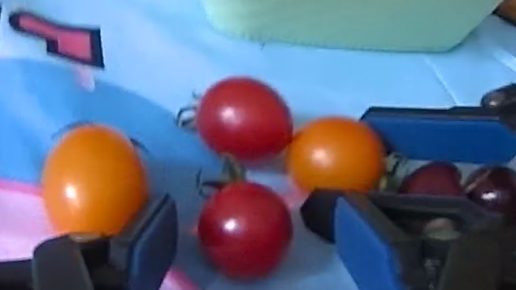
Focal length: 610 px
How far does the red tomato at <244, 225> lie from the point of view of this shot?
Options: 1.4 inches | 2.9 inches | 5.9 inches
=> 5.9 inches
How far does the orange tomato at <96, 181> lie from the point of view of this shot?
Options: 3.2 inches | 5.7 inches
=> 5.7 inches
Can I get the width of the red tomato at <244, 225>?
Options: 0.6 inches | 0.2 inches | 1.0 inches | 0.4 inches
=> 1.0 inches
